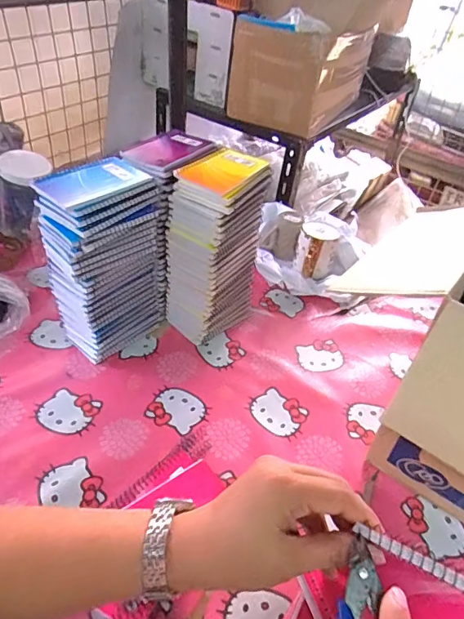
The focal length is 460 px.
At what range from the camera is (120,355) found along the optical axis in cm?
75.2

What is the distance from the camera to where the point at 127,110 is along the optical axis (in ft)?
4.18

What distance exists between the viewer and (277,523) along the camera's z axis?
0.28m

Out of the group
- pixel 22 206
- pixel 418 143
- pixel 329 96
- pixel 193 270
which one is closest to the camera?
pixel 193 270

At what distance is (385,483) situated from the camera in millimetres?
626

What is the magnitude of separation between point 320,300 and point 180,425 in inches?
14.95

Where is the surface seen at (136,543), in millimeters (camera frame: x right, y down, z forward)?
(-61, 149, 296)

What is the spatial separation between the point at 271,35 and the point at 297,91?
0.405ft

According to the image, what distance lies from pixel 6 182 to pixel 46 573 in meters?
0.79

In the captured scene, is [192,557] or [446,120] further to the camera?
[446,120]

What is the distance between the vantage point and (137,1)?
110.7cm

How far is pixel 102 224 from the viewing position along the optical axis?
58.7 centimetres

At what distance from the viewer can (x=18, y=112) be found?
104.4 cm

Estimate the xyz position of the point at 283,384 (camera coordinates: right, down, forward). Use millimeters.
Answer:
(81, 118, 736)

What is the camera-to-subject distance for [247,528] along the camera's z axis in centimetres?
28.0

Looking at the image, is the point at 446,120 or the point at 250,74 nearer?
the point at 250,74

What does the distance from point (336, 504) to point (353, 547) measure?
2.6 cm

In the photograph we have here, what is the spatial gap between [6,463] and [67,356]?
0.19 metres

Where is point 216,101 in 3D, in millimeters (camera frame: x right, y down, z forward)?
(-40, -525, 1173)

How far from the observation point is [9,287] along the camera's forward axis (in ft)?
2.48

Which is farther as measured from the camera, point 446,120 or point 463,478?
point 446,120

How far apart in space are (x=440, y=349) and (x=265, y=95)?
0.83 metres

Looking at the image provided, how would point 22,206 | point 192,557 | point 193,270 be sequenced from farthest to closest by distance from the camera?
point 22,206
point 193,270
point 192,557
